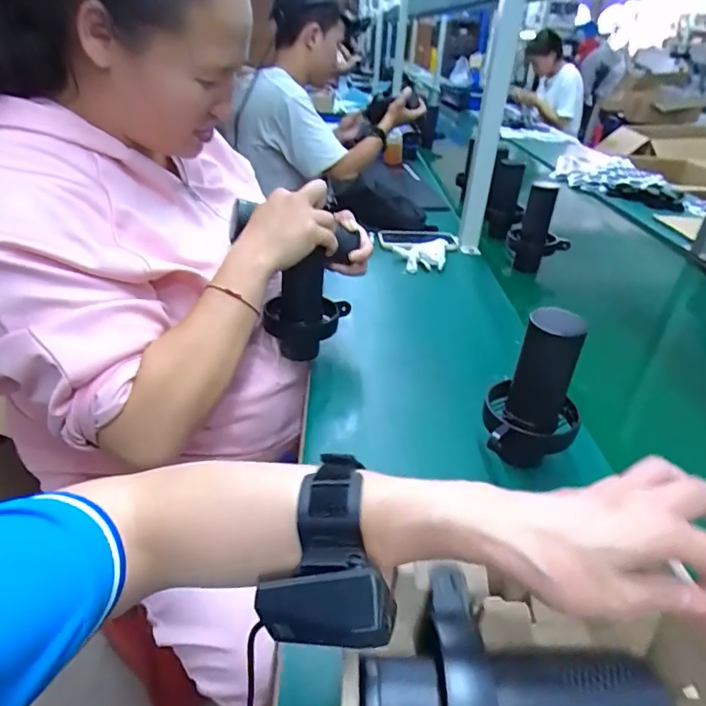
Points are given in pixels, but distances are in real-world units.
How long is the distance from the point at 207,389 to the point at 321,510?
0.297 meters

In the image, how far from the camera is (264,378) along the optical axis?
64.7 cm

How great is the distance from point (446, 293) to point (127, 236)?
0.701 meters

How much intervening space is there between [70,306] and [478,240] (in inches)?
33.66

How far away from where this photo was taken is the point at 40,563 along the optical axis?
0.741ft

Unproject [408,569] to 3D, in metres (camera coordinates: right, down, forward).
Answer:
(0.035, 0.138, 0.312)

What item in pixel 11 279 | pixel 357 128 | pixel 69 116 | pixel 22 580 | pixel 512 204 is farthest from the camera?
pixel 357 128

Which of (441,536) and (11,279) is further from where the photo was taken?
(11,279)

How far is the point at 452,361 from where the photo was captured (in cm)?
114.2

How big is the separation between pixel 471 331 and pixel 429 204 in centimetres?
41.1

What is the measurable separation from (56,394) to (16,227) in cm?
15.2

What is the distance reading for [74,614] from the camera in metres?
0.228

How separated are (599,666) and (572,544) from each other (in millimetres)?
122

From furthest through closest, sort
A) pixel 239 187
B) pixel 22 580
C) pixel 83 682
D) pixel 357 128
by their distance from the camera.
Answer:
pixel 357 128 → pixel 83 682 → pixel 239 187 → pixel 22 580

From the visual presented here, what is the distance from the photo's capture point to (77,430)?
1.535ft

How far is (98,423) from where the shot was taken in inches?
18.08

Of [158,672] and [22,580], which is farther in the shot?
[158,672]

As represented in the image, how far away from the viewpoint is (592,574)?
0.232 metres

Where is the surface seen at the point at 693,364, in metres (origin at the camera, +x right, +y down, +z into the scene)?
(0.802, 0.028, 1.157)

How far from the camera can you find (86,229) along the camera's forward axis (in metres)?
0.480

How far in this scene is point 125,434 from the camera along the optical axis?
0.494 metres

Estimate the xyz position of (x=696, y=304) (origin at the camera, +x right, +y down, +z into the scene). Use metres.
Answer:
(0.800, -0.114, 1.144)

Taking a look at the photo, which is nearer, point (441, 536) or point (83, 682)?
point (441, 536)
